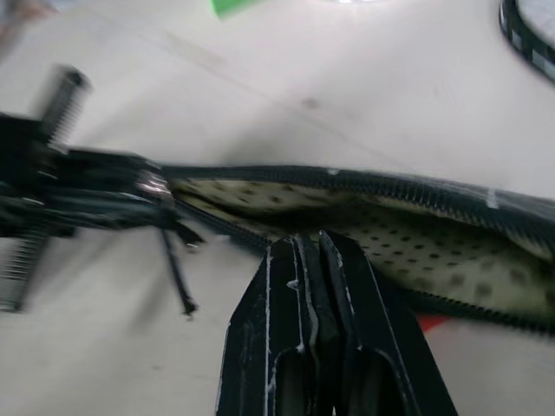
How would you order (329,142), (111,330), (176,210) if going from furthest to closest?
(329,142) → (111,330) → (176,210)

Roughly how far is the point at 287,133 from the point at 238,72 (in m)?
0.095

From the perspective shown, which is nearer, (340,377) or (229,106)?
(340,377)

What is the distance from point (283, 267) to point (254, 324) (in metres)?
0.015

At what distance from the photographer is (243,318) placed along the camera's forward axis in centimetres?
6.5

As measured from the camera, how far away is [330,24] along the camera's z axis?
322 mm

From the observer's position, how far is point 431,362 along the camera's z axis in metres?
0.057

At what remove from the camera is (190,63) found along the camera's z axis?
33.7 cm

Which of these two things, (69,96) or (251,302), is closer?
(251,302)

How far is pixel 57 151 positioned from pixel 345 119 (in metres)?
0.190

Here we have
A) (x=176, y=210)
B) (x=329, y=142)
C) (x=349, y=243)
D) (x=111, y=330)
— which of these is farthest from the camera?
(x=329, y=142)

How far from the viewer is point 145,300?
20.4 cm

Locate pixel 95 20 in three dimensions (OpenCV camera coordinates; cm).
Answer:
(-22.9, -24.3, 43.6)

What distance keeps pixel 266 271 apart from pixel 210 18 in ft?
1.250

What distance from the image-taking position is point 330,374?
0.060 meters

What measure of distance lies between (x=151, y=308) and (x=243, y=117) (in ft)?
0.535

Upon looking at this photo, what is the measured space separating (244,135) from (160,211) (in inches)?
5.71

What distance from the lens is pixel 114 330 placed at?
201 mm

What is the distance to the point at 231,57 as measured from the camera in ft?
1.076

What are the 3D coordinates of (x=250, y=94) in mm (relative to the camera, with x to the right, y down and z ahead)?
(-19, -98, 295)

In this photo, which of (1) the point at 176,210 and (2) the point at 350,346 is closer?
(2) the point at 350,346

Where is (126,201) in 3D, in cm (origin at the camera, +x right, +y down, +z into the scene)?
(-6.0, -0.3, 14.0)

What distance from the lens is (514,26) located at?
0.261 metres
